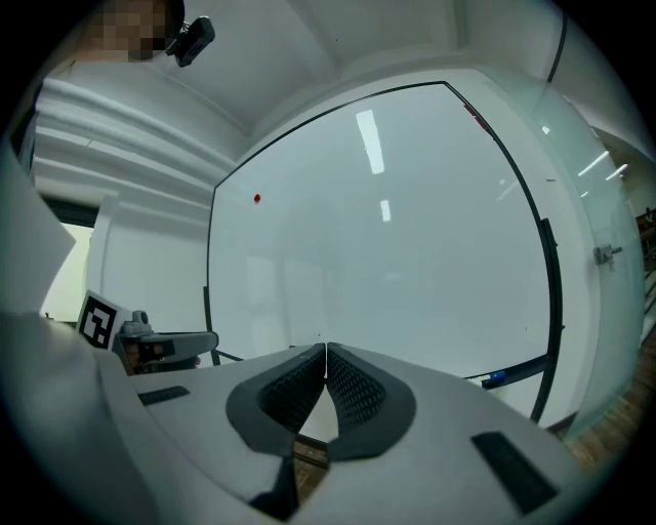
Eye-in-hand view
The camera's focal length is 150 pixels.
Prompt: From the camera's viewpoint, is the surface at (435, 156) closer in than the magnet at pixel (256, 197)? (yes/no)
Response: yes

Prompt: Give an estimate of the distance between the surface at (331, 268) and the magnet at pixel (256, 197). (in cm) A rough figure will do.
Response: Straight line: 42 centimeters.

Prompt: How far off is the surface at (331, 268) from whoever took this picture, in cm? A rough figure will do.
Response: Its depth is about 38 centimeters.

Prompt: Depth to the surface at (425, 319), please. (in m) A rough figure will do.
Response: About 0.28 meters from the camera.

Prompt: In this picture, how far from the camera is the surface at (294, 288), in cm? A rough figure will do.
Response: Its depth is about 42 centimeters.

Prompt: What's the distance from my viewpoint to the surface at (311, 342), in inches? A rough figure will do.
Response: 15 inches.

